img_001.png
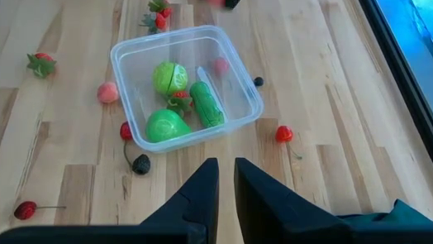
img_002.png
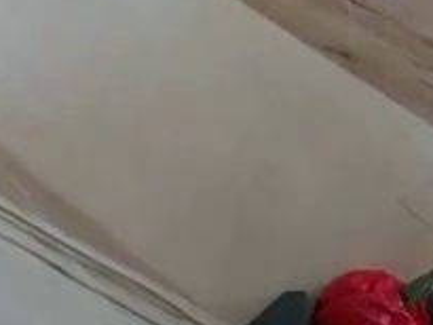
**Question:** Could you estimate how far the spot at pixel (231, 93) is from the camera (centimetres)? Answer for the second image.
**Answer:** 9.9 centimetres

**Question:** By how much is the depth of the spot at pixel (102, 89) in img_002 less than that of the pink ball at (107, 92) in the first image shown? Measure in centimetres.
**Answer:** 28.3 centimetres

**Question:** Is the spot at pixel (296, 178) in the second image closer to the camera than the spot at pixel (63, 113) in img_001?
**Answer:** Yep

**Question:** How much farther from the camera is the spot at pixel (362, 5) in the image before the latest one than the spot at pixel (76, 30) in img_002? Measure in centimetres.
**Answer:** 49.3 centimetres

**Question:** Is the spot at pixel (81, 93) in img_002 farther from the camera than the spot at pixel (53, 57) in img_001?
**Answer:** Nope

